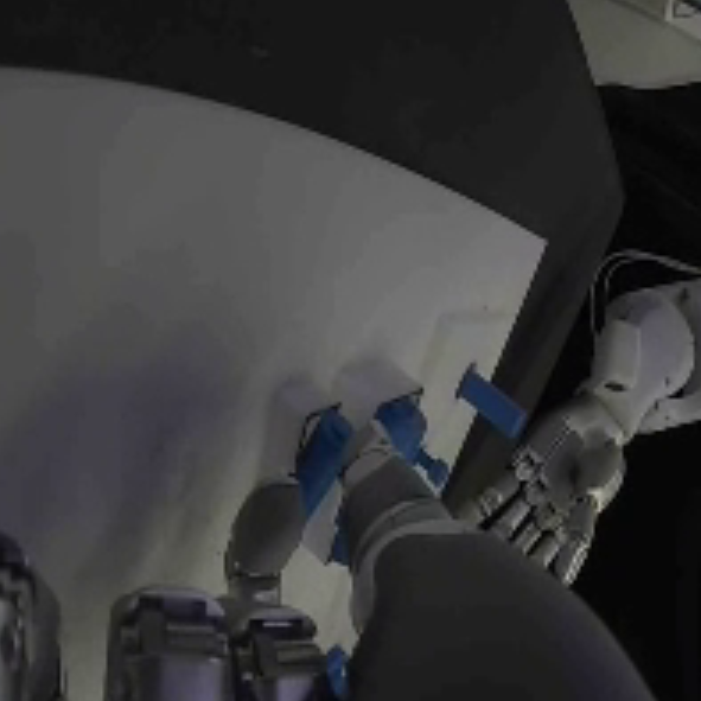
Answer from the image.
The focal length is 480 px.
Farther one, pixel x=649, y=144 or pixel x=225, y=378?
pixel x=649, y=144

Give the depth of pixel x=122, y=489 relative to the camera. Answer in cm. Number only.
11.2

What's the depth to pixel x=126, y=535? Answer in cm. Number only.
11.8

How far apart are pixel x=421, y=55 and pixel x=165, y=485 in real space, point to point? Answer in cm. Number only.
13.7

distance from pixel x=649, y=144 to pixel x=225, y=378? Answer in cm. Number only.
156.7

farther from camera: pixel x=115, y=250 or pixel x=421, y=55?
pixel x=421, y=55

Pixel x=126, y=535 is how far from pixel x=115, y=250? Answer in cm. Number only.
6.4

